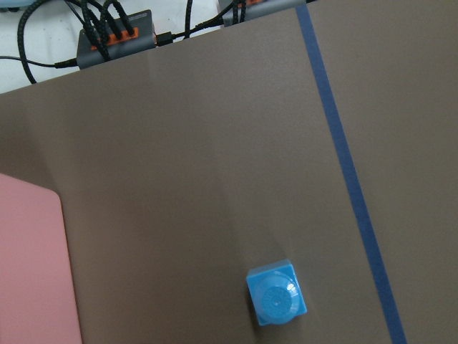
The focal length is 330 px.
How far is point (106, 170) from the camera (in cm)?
27.8
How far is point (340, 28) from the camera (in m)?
0.276
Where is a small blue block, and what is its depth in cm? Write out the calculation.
Pixel: (277, 297)
Endpoints: (252, 300), (299, 287)
Size in pixels = sqrt((299 - 252)^2 + (300 - 287)^2) = 49 px
Real size: about 3.0 cm
Distance = focal length * real size / size in pixels = 330 * 3.0 / 49 = 20.2 cm
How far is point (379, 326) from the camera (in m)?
0.235
